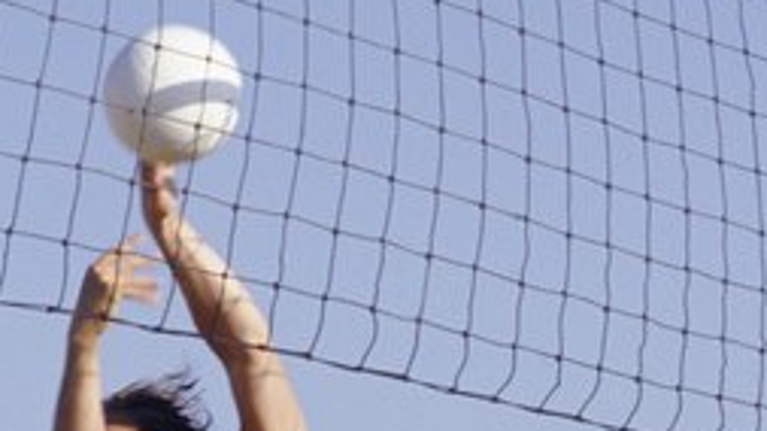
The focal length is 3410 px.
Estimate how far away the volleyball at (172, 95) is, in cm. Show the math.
Opposite edges: (100, 95), (244, 95)
Real size ≈ 29.9 cm
Apparent size = 244 − 100 = 144 px
Depth = focal length × real size ÷ apparent size = 3410 × 29.9 ÷ 144 = 708.0 cm
